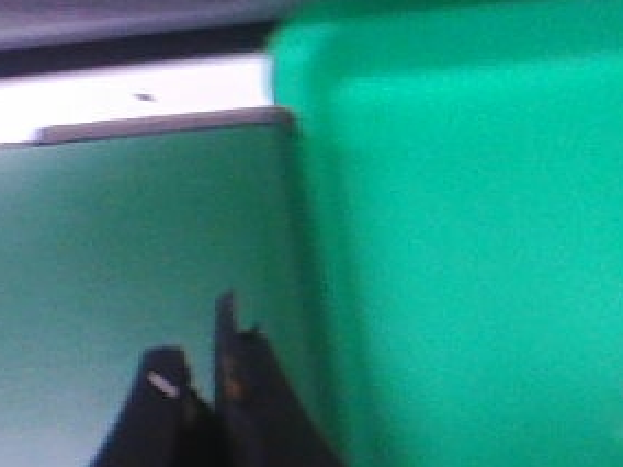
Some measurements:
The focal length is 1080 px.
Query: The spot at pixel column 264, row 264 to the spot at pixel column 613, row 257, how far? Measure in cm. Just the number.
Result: 14.0
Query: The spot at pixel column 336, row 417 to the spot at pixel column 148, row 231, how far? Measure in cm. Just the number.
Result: 7.5
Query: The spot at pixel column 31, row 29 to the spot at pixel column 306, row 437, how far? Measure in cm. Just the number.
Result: 27.8
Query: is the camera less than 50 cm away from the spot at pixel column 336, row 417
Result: Yes
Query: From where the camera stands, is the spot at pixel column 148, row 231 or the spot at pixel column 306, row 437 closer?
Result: spot at pixel column 306, row 437
